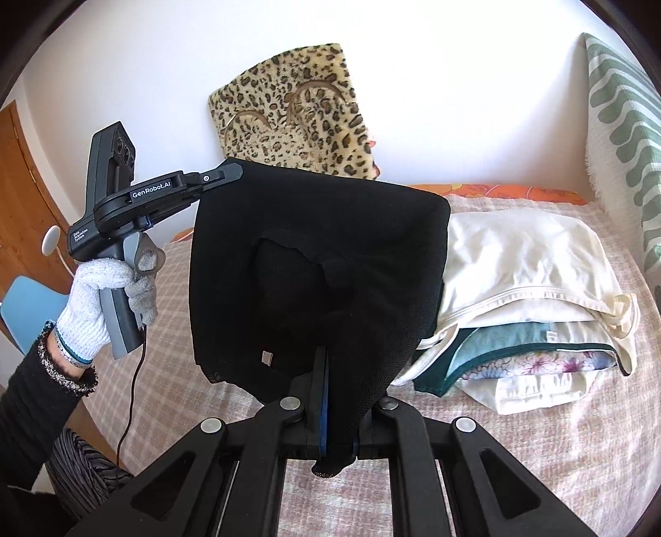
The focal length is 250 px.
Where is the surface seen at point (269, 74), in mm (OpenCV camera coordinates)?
(-134, -446, 383)

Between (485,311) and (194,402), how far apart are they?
0.363 metres

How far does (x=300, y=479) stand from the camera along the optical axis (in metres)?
0.192

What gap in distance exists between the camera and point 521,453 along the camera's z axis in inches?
5.65

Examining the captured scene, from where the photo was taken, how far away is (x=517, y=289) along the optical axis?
0.651 ft

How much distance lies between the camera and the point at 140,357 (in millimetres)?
382

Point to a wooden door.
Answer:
[25, 182]

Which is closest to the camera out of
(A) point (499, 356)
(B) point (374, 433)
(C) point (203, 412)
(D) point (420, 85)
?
(B) point (374, 433)

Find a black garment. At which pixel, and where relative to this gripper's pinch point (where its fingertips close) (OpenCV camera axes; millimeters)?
(322, 264), offset (-8, -51, 39)

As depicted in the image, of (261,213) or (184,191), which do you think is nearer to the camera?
(184,191)

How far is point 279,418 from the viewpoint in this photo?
6.9 cm

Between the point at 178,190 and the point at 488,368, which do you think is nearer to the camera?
the point at 178,190

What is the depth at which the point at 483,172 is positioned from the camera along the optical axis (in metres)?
0.475

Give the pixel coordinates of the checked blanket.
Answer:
(537, 434)

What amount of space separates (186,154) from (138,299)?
648 mm

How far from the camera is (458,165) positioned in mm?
485

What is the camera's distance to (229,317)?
0.632 ft

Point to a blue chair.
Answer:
(29, 306)

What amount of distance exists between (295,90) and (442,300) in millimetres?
482

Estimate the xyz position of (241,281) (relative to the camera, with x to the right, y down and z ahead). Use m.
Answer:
(-0.074, -0.005, 0.196)

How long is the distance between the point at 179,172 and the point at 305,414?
0.623ft
